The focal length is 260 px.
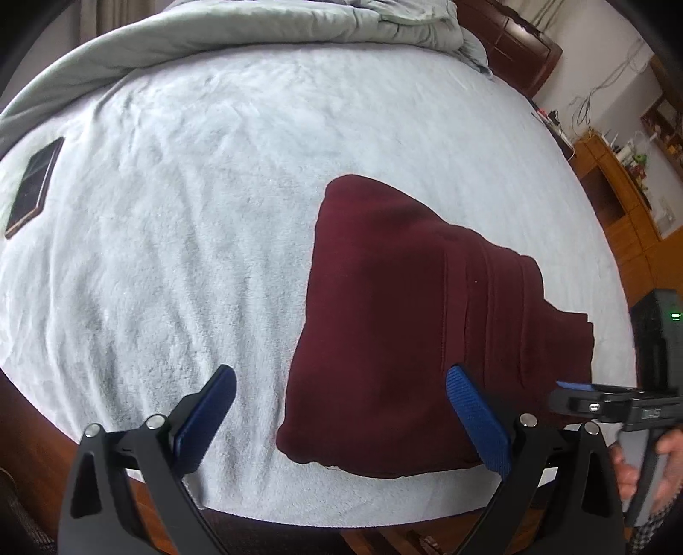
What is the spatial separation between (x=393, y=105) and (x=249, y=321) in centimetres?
43.8

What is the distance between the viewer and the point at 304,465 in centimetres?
16.1

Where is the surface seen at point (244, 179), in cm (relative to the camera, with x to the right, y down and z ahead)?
(-9.4, -11.1, 23.4)

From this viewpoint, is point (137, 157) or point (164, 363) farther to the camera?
point (137, 157)

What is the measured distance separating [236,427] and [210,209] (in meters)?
0.18

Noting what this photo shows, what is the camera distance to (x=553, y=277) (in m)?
0.31

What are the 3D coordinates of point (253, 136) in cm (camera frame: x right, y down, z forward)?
(-10.3, -18.5, 26.5)

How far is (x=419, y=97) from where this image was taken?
43.8 cm

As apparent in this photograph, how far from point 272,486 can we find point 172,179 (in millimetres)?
282

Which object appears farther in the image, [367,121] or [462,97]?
[462,97]

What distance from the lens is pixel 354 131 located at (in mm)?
316

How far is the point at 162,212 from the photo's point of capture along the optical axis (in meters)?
0.19

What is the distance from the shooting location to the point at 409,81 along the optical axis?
0.47 meters

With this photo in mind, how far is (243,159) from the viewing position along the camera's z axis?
0.803 ft

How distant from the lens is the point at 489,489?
7.56 inches

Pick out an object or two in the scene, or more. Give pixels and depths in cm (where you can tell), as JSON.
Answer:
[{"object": "dark phone", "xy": [33, 188]}, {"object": "pale blue bed cover", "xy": [192, 238], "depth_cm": 19.2}, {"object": "maroon pants", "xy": [406, 324]}, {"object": "grey duvet", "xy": [255, 30]}]

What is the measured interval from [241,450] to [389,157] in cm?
35.3

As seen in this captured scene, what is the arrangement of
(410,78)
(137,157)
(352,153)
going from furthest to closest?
(410,78)
(352,153)
(137,157)
